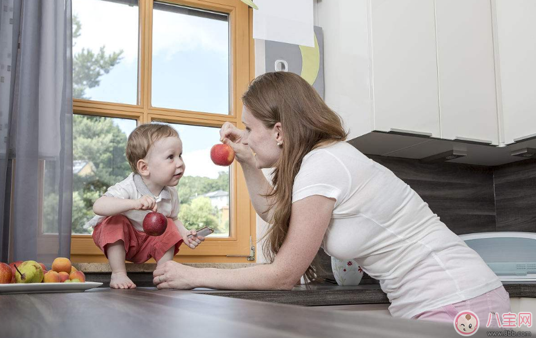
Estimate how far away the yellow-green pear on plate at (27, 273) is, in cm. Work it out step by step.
Edges: (15, 272), (43, 272)
Physical size ≈ 6.6 cm
Size in the image = 43 - 15 = 28 px
Focal length ≈ 510 px
Depth = focal length · physical size / size in the image = 510 · 6.6 / 28 = 120.2 cm
